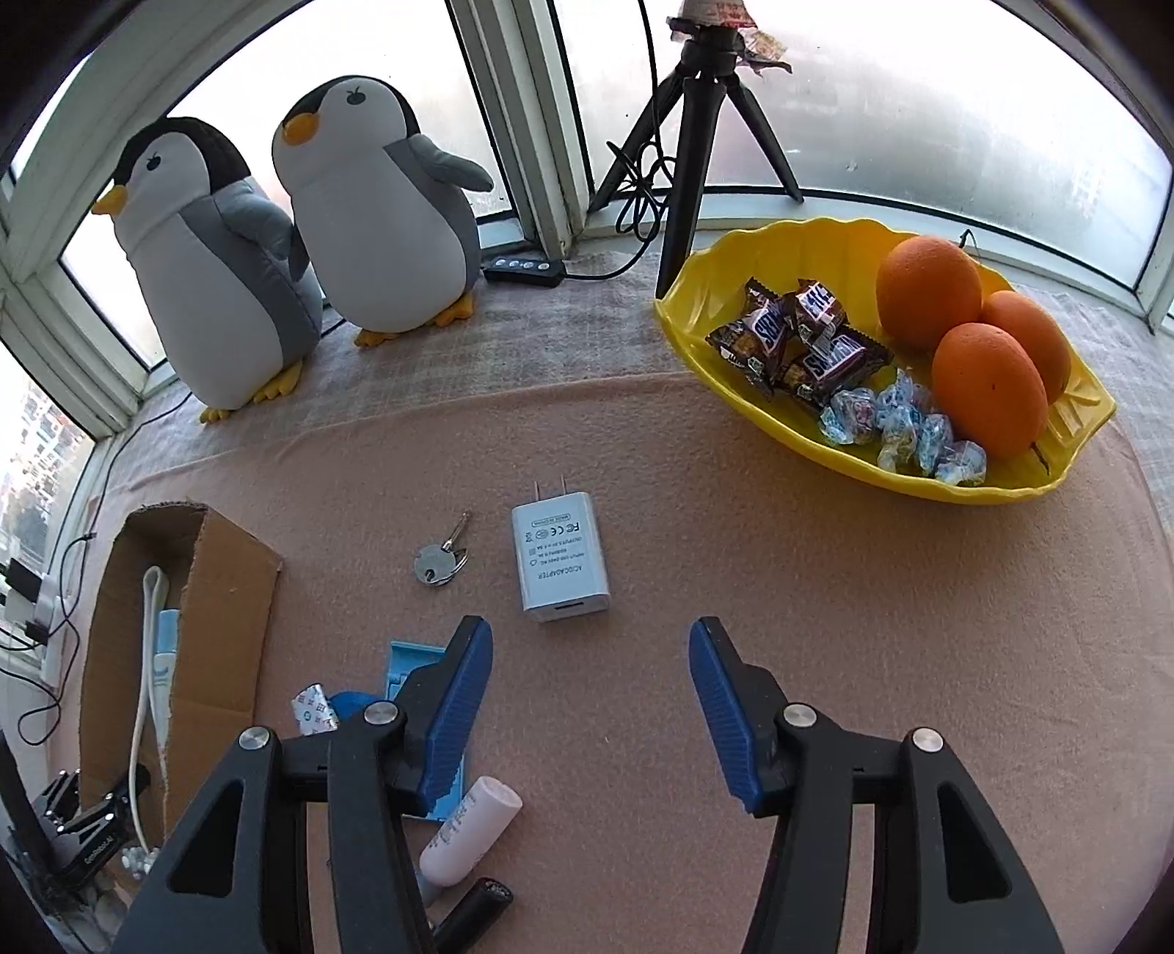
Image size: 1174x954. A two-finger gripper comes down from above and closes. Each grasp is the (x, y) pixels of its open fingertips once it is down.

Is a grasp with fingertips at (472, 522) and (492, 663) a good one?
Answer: No

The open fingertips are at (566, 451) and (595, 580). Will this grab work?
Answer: No

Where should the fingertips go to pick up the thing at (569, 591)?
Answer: [[503, 578], [630, 549]]

